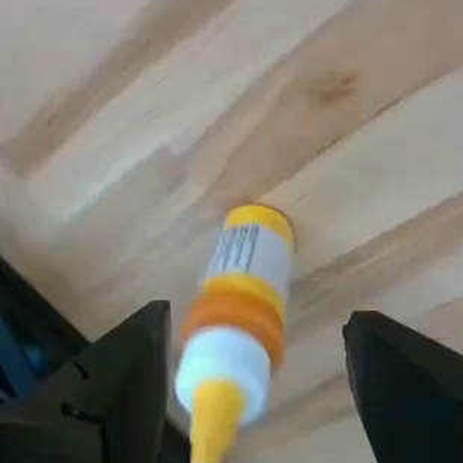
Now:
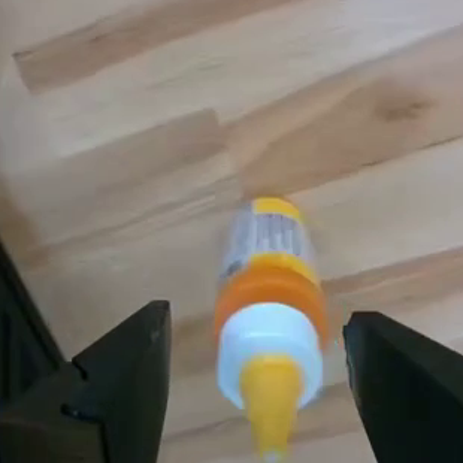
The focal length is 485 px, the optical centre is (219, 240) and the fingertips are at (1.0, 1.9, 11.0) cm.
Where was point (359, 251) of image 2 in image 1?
[345, 230]
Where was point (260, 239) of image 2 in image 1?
[219, 260]
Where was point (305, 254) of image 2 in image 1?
[267, 261]
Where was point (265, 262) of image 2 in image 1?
[215, 287]
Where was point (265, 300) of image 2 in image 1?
[214, 327]
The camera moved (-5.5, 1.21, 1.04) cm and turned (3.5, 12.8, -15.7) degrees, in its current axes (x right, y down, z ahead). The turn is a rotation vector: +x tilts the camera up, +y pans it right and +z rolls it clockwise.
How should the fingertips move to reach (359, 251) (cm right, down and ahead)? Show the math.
Match in image 1: (345, 230)
Lens distortion: small
Corrected for the turn = (345, 230) rotated by (-3.5, -12.8, 15.7) degrees = (229, 278)
Disparity in x = 229 - 359 = -130 px
Pixels from centre = 229 - 219 = 10 px
Depth = (focal length · move right - pixels from centre · move ahead) / disparity = (485 · (-5.5) - 10 · 1.04) / (-130) = (-2667.5 - 10.4) / (-130) = -2677.9 / (-130) = 20.6 cm
Right of the camera = (x - centre x) · depth / focal length = (359 - 219) · 20.6 / 485 = 5.9 cm
Down from the camera = (y - centre y) · depth / focal length = (251 - 240) · 20.6 / 485 = 0.5 cm
Offset = (right, down, depth) - fingertips = (5.9, 0.5, 20.6) - (1.0, 1.9, 11.0) = (4.9, -1.4, 9.6) cm
Between the fingers? no
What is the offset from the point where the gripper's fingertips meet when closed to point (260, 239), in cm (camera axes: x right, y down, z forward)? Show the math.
Match in image 1: (219, 260)
Lens distortion: small
Corrected for the turn = (219, 260) rotated by (-3.5, -12.8, 15.7) degrees = (100, 275)
Disparity in x = 100 - 260 = -160 px
Pixels from centre = 100 - 219 = -119 px
Depth = (focal length · move right - pixels from centre · move ahead) / disparity = (485 · (-5.5) - (-119) · 1.04) / (-160) = (-2667.5 - (-123.76)) / (-160) = -2543.74 / (-160) = 15.9 cm
Right of the camera = (x - centre x) · depth / focal length = (260 - 219) · 15.9 / 485 = 1.3 cm
Down from the camera = (y - centre y) · depth / focal length = (239 - 240) · 15.9 / 485 = 0.0 cm
Offset = (right, down, depth) - fingertips = (1.3, 0.0, 15.9) - (1.0, 1.9, 11.0) = (0.3, -1.9, 4.9) cm
Between the fingers? no
